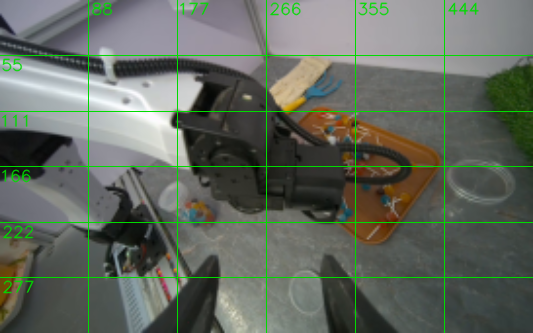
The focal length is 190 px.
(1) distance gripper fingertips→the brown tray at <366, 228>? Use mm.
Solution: Approximately 287 millimetres.
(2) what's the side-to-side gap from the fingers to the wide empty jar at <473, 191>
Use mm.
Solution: Right 237 millimetres.
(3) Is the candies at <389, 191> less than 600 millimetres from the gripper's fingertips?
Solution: Yes.
